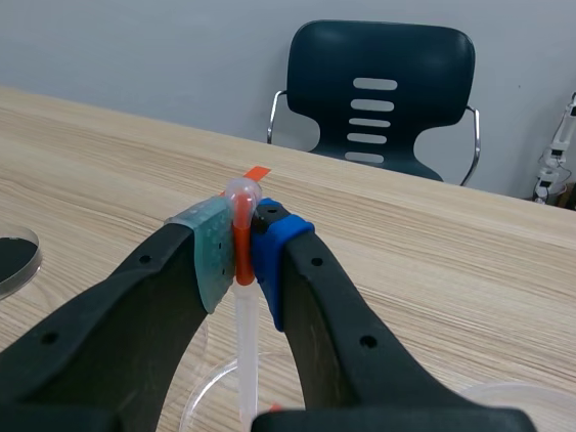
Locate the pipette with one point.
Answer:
(242, 320)

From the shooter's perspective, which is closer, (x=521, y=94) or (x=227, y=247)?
(x=227, y=247)

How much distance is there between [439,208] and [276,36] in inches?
29.91

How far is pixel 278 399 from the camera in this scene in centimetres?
22.0

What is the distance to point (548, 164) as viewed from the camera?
128.9 centimetres

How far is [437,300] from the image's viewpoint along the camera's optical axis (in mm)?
288

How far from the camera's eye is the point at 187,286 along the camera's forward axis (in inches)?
3.74

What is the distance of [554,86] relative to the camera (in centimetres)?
115.1

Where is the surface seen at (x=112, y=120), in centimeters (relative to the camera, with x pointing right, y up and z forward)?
(-25.1, 13.6, 56.0)

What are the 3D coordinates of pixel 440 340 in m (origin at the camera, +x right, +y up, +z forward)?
(0.097, -0.080, 0.258)

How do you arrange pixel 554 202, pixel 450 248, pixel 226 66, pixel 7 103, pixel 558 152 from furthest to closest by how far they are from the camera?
pixel 554 202, pixel 558 152, pixel 226 66, pixel 7 103, pixel 450 248

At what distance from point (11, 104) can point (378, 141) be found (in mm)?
792

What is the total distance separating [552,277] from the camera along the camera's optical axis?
312 millimetres

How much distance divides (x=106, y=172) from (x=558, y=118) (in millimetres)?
1308

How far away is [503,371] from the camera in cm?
24.1

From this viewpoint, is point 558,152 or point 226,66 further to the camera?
point 558,152

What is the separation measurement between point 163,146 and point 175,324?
1.428 ft

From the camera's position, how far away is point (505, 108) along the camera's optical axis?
3.850 ft
